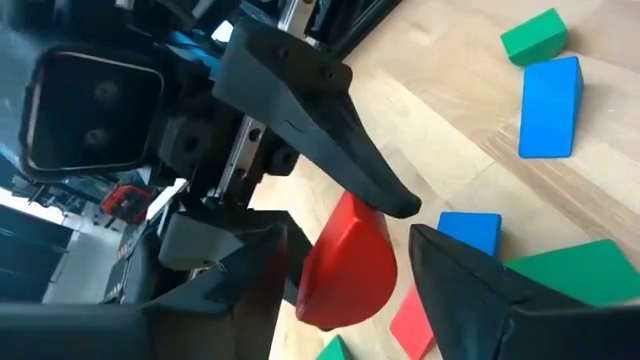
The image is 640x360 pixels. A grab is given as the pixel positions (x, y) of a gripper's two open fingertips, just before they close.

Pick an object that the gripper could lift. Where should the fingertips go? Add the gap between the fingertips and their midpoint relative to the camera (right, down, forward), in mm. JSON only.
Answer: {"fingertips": [[508, 116], [600, 107]], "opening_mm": 53, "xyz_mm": [154, -49, 218]}

